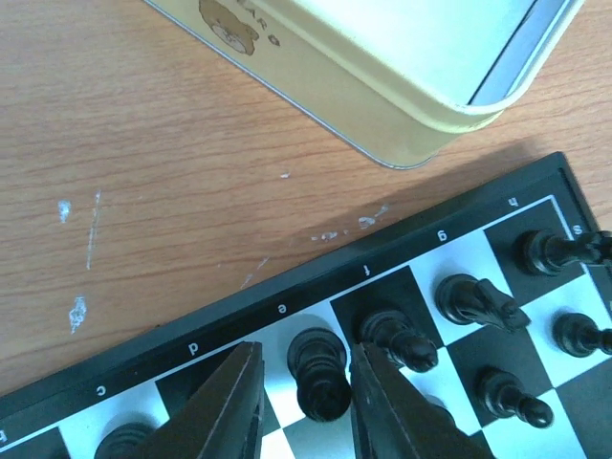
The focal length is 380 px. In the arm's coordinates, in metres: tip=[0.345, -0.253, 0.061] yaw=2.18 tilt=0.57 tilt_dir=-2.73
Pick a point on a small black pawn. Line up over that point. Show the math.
Small black pawn: pixel (577, 334)
Where the gripper would land: (305, 363)
Gap right in the picture ≈ 0.099 m
Gap up in the picture ≈ 0.003 m
Picture right, in the arm's axes = (cos(yaw), sin(yaw)) = (cos(2.18), sin(2.18)) = (-0.572, 0.820)
Picture up, in the arm's axes = (-sin(yaw), cos(yaw)) = (-0.820, -0.572)
Move = gap right × picture right + gap up × picture up = 0.099 × (-0.572, 0.820) + 0.003 × (-0.820, -0.572) = (-0.059, 0.079) m
New position = tip + move = (0.345, -0.253) + (-0.059, 0.079) = (0.286, -0.174) m
Distance to move = √((-0.059)² + 0.079²) = 0.099 m
Lined up to begin with (within 0.02 m)? 0.099 ≥ 0.02, so no
